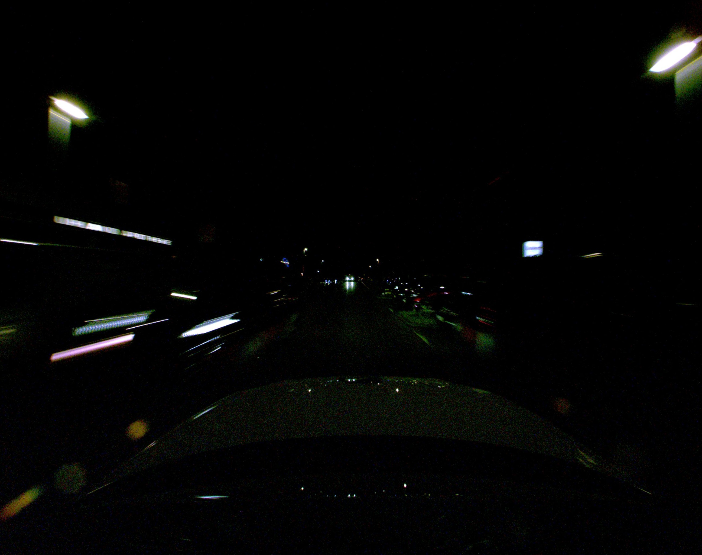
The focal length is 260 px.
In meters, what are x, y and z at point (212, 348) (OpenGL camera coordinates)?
(-1.86, -0.92, -3.40)

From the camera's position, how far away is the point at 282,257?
3393 centimetres

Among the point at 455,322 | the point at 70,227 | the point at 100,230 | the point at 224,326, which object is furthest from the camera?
the point at 100,230

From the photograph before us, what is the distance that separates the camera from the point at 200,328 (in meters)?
3.46

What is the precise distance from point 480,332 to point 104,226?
1660 centimetres

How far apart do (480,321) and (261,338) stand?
3.28 metres

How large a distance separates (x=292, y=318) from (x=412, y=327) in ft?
12.2

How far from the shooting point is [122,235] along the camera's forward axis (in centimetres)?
1345

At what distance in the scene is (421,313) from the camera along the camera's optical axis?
9.83 m

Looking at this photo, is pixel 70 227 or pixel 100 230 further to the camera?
pixel 100 230

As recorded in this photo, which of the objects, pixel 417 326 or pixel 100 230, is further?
pixel 100 230

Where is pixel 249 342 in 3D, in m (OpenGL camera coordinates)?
(-1.51, -0.94, -3.74)

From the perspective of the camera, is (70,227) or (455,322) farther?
(70,227)

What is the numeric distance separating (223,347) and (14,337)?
6.87ft

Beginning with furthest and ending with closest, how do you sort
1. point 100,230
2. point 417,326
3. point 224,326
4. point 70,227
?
point 100,230
point 70,227
point 417,326
point 224,326

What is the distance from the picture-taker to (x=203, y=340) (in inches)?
133

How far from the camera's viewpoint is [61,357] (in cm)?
340

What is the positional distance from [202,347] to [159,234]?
1638 centimetres

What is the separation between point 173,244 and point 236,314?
17037 millimetres

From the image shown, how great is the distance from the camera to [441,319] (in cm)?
676

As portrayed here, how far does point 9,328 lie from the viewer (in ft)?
9.50

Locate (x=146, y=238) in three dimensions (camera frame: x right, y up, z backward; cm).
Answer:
(-1196, 208, -1501)

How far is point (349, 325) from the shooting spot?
831 cm
